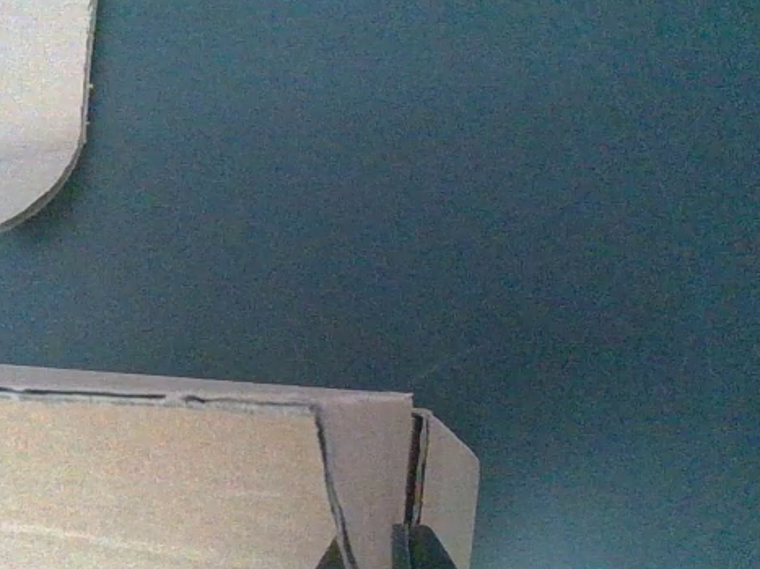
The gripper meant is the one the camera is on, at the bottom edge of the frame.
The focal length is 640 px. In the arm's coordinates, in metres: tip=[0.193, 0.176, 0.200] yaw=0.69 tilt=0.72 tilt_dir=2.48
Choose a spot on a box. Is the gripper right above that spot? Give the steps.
Box: at (83, 532)
Going straight down, the gripper lands at: (465, 518)
Gap right in the image ~ -0.104 m
Gap up in the image ~ -0.002 m
Image right, in the arm's axes = (cos(yaw), sin(yaw)) = (cos(0.69), sin(0.69)) = (0.771, 0.637)
Image up, in the arm's axes = (-sin(yaw), cos(yaw)) = (-0.637, 0.771)
Move = gap right * image right + gap up * image up = -0.104 * (0.771, 0.637) + (-0.002) * (-0.637, 0.771) = (-0.079, -0.068) m
New position = tip + move = (0.193, 0.176) + (-0.079, -0.068) = (0.114, 0.108) m
Length of the move = sqrt((-0.079)**2 + (-0.068)**2) = 0.104 m
Lined up (within 0.02 m)? 0.104 >= 0.02, so no
